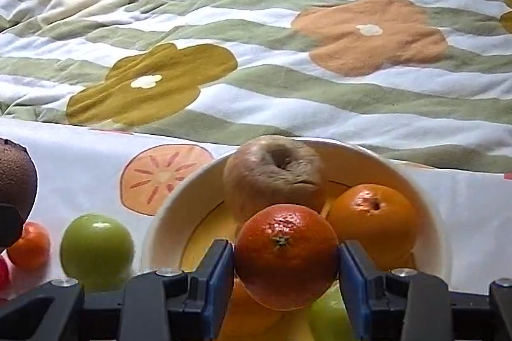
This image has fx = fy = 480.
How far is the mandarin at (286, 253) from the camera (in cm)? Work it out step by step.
True size ≈ 3.1 cm
Opposite edges: (286, 204), (286, 311)
Apparent size = 311 − 204 = 107 px
Depth = focal length × true size / apparent size = 480 × 3.1 / 107 = 13.9 cm
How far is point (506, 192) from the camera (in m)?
0.354
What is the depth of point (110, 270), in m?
0.300
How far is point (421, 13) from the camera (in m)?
0.897
